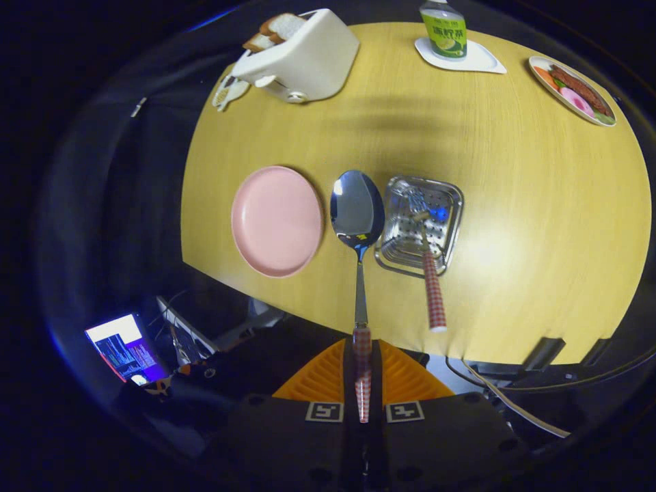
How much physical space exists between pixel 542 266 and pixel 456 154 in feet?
0.689

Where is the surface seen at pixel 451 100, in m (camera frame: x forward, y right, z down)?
(0.221, 0.164, -0.251)

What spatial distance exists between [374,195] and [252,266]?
0.329m

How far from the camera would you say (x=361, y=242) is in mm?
144

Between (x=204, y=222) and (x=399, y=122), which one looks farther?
(x=204, y=222)

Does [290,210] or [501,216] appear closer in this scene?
[501,216]

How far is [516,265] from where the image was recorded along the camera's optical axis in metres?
0.212

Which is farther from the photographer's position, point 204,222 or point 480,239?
point 204,222

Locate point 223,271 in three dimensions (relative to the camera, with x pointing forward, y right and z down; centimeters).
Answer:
(50.7, -26.1, 6.8)

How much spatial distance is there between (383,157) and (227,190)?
35.6cm

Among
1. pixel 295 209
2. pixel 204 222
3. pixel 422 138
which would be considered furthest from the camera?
pixel 204 222

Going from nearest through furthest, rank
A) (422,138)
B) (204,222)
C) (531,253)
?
(531,253)
(422,138)
(204,222)

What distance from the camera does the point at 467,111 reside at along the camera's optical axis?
213 mm

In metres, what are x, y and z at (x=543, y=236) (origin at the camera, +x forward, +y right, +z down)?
(0.187, 0.272, -0.018)

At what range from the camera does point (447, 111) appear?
227 mm

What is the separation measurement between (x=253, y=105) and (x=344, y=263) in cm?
46.2

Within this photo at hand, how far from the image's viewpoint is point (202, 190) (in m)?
0.522

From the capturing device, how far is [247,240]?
1.405 feet

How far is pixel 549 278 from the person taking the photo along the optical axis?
0.186 meters

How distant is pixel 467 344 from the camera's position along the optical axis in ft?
0.851

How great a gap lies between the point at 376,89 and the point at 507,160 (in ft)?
0.788

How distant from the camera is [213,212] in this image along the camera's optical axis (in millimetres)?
501

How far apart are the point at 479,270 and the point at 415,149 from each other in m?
0.207
